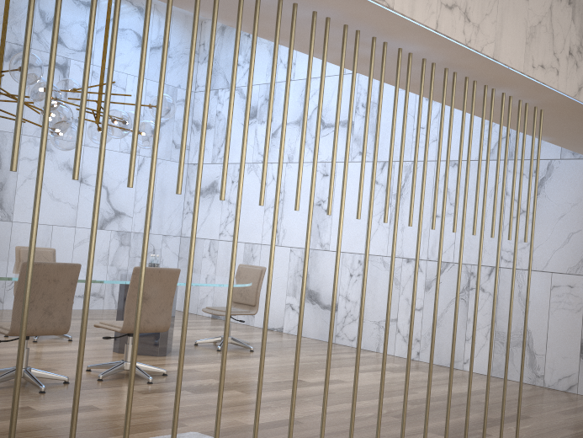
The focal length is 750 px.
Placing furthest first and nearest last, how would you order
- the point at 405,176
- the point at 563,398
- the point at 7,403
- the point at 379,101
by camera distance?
the point at 405,176, the point at 563,398, the point at 7,403, the point at 379,101

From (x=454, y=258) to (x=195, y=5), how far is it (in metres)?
6.51

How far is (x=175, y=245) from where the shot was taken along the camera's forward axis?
1271 cm

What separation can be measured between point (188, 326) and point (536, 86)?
6.90 metres

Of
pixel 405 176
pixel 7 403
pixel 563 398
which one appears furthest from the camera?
pixel 405 176

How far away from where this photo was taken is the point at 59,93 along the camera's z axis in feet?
23.1

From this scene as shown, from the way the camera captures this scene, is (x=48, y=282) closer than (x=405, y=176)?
Yes

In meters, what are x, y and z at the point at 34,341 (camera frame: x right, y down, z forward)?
(-2.75, 1.31, 8.04)

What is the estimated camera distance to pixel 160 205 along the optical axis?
12.4m

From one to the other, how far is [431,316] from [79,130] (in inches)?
278

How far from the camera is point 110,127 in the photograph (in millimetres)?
6947

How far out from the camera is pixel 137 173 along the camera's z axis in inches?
476

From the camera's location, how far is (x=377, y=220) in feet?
32.5

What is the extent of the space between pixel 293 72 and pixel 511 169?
13.1 feet

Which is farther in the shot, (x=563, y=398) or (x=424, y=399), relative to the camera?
(x=563, y=398)

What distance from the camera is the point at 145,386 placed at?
20.7ft

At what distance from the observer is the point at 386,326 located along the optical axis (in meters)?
4.20

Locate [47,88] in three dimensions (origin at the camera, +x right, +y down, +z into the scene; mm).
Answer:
(-874, -466, 2674)

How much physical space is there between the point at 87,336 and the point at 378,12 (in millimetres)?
6292

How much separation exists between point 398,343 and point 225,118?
488 cm

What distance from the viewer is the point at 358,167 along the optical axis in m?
10.2

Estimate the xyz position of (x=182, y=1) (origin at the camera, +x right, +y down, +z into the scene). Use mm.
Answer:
(-562, -1126, 3851)

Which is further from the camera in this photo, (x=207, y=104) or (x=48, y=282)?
(x=48, y=282)
